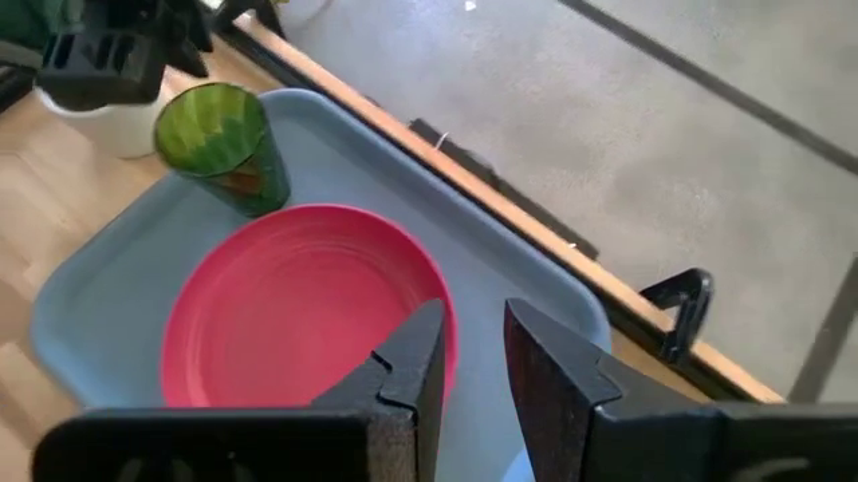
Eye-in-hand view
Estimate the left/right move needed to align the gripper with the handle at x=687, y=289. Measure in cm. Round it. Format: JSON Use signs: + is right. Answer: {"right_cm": 23}
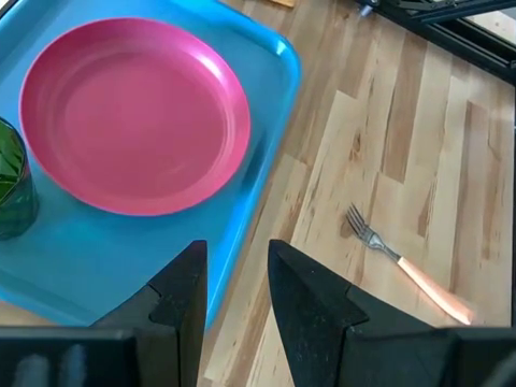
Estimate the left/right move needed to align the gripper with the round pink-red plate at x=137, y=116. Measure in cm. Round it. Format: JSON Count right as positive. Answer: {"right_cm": -10}
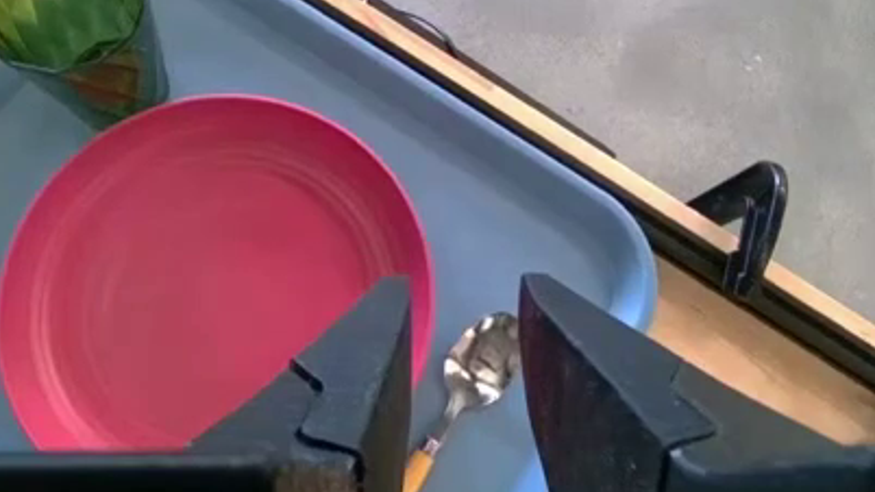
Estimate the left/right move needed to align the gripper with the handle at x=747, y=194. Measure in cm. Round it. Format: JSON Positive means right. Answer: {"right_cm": 22}
